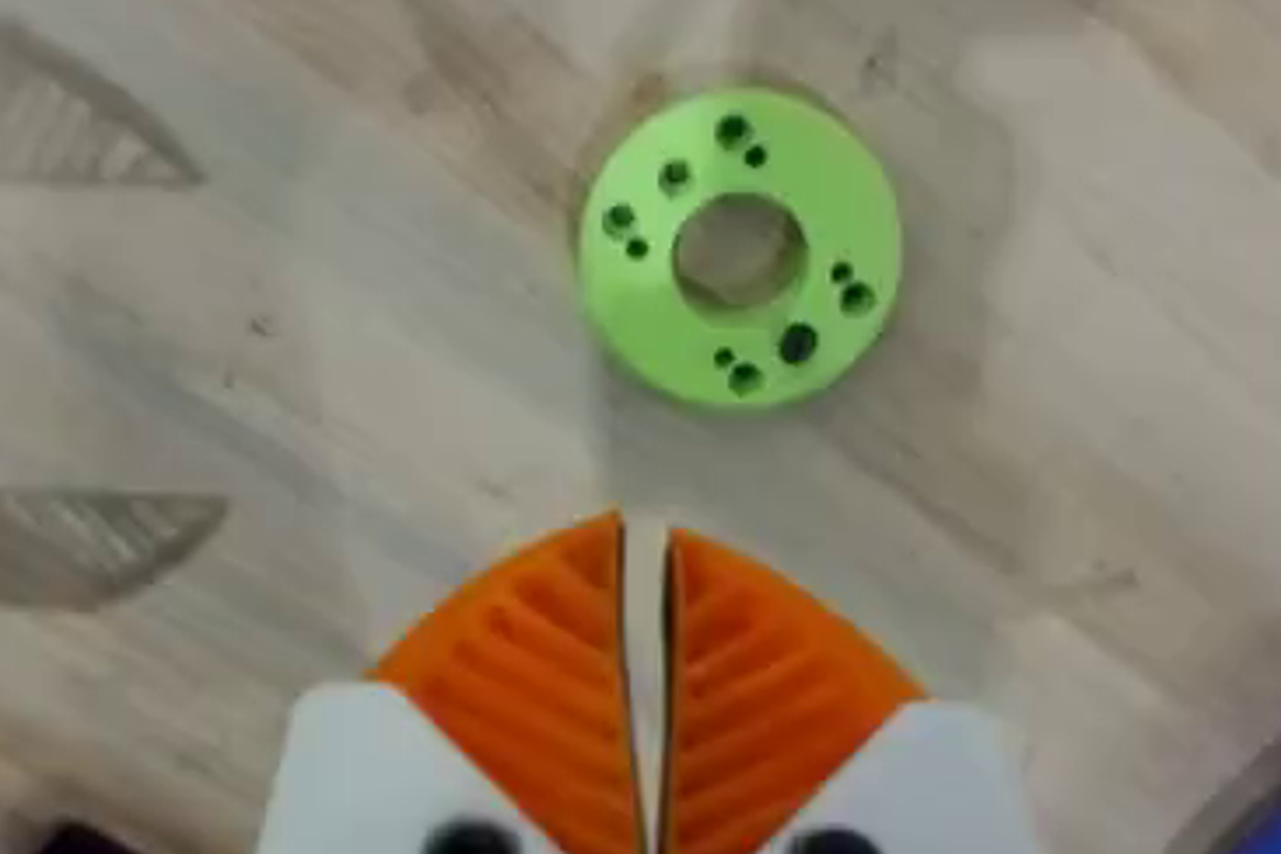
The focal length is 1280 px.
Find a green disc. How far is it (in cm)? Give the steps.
Pixel: (754, 141)
Endpoints: (628, 138), (853, 363)
Span in pixels = sqrt((853 - 628)^2 + (363 - 138)^2) = 318 px
Actual span: about 8.7 cm
Distance = focal length * actual span / span in pixels = 1280 * 8.7 / 318 = 35.0 cm
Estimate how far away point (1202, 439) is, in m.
0.386
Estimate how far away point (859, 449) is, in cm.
39.0
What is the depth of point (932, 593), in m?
0.410
